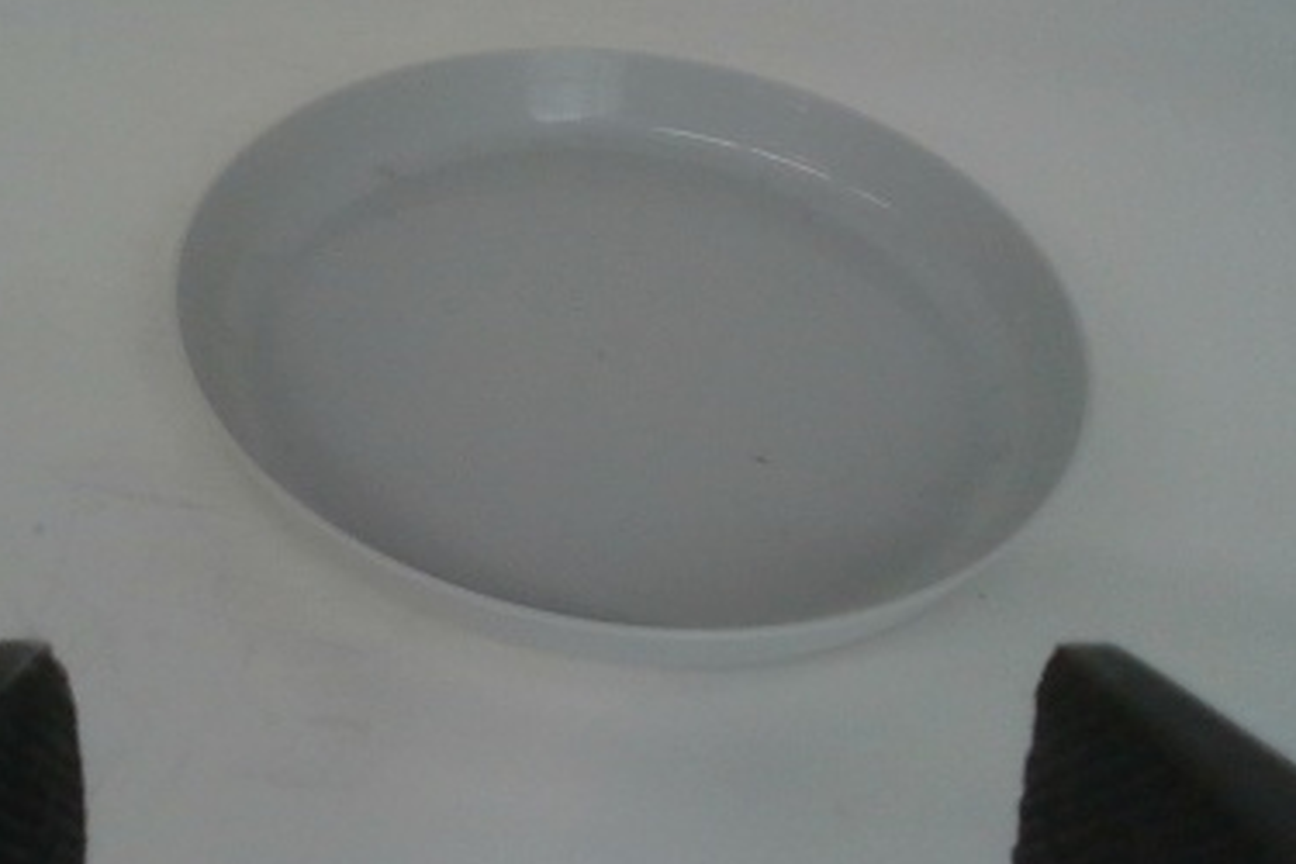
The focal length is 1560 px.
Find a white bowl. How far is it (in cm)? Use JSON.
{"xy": [630, 336], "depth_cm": 33.0}
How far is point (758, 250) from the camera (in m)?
0.357
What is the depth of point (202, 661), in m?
0.259
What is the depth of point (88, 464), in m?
0.293
